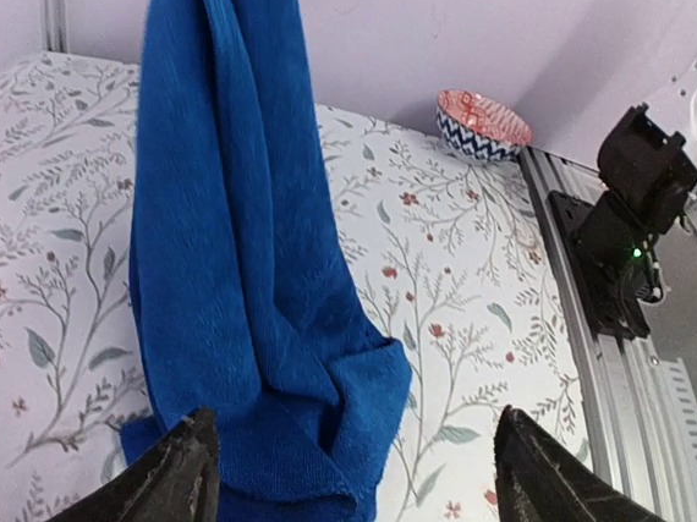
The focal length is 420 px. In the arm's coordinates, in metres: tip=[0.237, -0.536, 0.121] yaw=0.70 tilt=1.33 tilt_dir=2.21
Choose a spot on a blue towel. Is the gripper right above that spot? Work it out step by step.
Blue towel: at (210, 344)
Going straight down, the gripper lands at: (311, 497)
Gap right in the image ≈ -0.046 m
Gap up in the image ≈ 0.043 m
Image right, in the arm's axes = (cos(yaw), sin(yaw)) = (cos(0.70), sin(0.70)) = (0.765, 0.644)
Image up, in the arm's axes = (-sin(yaw), cos(yaw)) = (-0.644, 0.765)
Move = gap right × image right + gap up × image up = -0.046 × (0.765, 0.644) + 0.043 × (-0.644, 0.765) = (-0.063, 0.003) m
Goal = tip + move = (0.237, -0.536) + (-0.063, 0.003) = (0.174, -0.533) m
Length of the move = √((-0.063)² + 0.003²) = 0.063 m
Lined up (within 0.02 m)? 0.063 ≥ 0.02, so no
